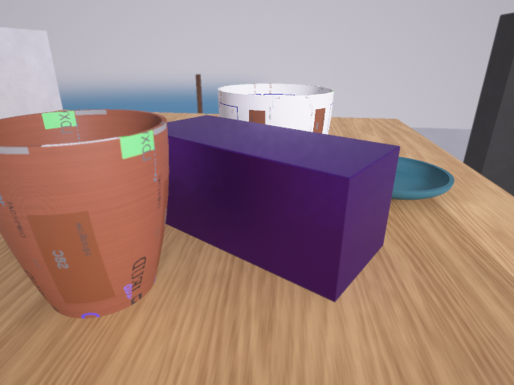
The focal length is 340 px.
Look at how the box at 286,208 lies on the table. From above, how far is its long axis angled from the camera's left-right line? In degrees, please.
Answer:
38 deg
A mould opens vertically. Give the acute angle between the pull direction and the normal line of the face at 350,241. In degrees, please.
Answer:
90 deg
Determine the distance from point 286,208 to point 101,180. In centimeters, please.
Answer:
10.6 cm
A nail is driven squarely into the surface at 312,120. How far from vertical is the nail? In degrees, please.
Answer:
88 deg
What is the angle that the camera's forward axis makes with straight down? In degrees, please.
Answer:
67 deg
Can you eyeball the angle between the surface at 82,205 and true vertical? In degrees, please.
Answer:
5 deg
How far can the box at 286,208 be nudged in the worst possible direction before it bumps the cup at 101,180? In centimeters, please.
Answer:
2.9 cm
